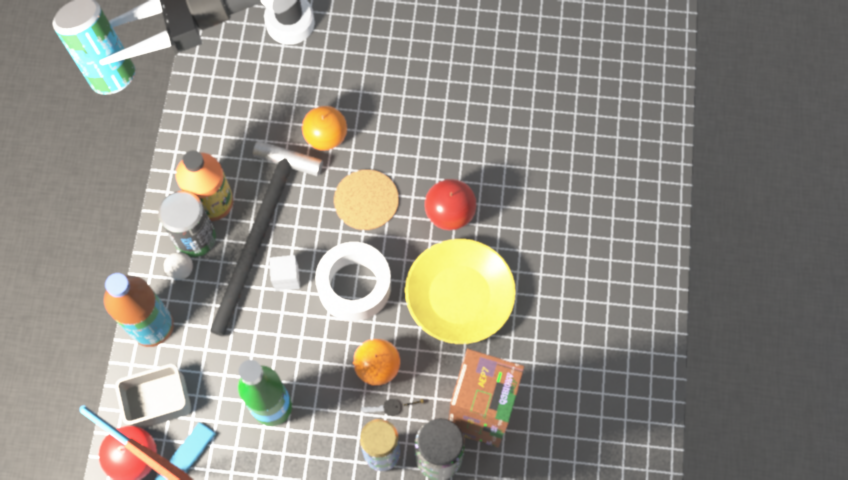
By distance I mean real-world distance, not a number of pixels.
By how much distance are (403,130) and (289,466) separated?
0.573 meters

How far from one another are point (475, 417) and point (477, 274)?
0.996 ft

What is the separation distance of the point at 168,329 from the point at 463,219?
48.1 cm

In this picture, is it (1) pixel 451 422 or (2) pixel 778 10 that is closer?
(1) pixel 451 422

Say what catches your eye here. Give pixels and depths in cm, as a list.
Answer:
- coaster [366,199]: 177.9 cm
- can [380,444]: 151.5 cm

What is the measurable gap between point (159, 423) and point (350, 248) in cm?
38.8

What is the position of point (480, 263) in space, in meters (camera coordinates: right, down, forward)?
(0.089, 0.037, 1.737)

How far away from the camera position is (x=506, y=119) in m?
1.833

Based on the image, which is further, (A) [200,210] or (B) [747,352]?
(B) [747,352]

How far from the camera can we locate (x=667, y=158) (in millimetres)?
1810

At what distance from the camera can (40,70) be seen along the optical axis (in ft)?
8.889

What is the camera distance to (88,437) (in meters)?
2.402

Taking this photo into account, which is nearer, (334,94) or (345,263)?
(345,263)

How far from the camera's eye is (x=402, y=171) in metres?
1.801

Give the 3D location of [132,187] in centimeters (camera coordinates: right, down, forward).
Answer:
(-68.5, -12.3, 260.4)

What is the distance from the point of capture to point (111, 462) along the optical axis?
1568 millimetres

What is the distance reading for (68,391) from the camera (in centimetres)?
243.6

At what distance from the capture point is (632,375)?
168.6 centimetres
